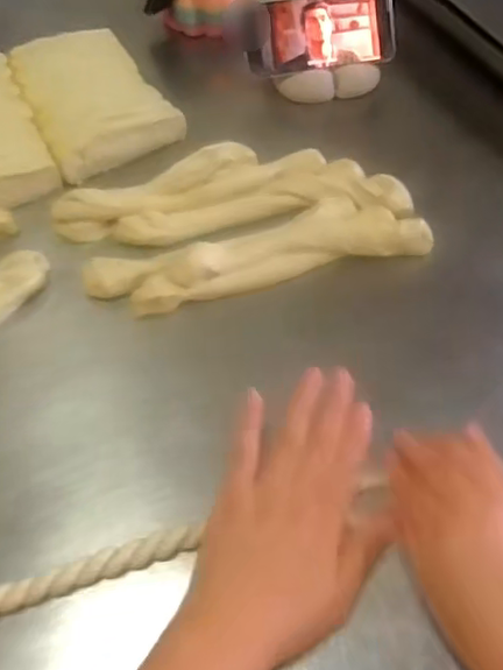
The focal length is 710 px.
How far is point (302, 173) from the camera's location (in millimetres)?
612

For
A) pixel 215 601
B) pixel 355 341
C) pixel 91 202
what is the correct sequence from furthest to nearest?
pixel 91 202 → pixel 355 341 → pixel 215 601

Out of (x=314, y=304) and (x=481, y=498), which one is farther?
(x=314, y=304)

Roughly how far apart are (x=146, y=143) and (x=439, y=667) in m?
0.484

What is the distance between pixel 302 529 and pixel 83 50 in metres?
0.523

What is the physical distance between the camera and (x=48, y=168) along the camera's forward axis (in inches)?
24.90

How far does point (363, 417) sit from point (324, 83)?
39.5 centimetres

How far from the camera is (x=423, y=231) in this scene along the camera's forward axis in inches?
22.37

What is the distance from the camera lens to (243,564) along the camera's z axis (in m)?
0.404

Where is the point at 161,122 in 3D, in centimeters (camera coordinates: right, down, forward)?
(-8.5, -20.0, 65.7)

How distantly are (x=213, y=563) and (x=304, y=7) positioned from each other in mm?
531

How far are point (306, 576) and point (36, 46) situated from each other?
1.903 ft

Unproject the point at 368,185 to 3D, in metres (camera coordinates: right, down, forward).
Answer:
(0.101, -0.129, 0.601)

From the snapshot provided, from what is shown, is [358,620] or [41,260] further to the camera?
[41,260]

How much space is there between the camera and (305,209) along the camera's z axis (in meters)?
0.599

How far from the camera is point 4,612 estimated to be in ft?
1.395

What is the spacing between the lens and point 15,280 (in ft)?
1.875

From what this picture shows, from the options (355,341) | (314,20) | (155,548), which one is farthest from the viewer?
(314,20)

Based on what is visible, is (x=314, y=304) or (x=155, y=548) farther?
(x=314, y=304)

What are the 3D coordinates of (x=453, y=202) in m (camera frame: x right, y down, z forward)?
(0.177, -0.117, 0.609)

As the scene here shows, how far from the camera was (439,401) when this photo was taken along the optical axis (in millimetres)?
494

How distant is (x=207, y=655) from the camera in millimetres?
373

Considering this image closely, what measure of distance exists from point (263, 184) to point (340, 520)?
0.987 feet
